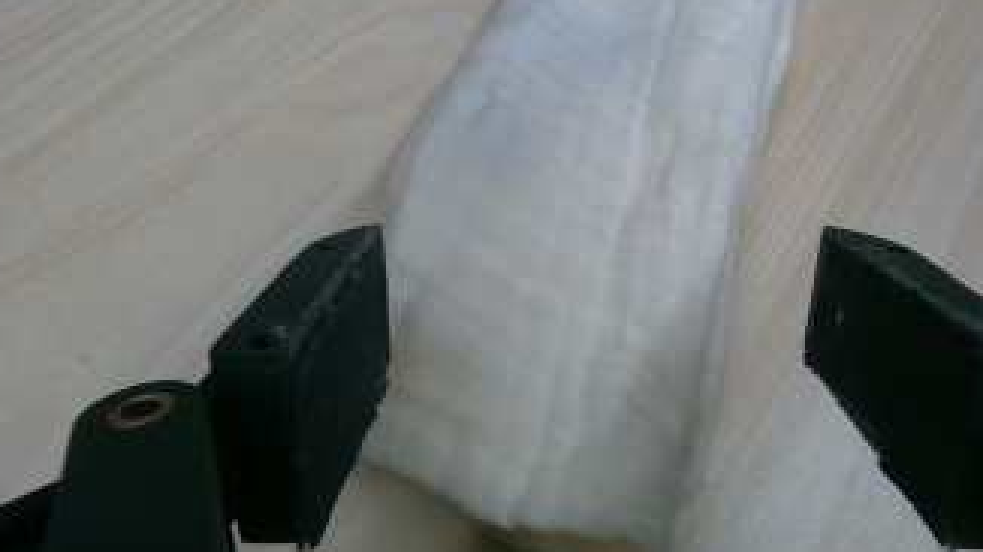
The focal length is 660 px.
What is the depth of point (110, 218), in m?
0.14
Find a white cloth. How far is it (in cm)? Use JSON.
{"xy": [577, 167], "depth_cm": 15.8}
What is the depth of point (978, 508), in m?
0.07
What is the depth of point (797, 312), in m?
0.15
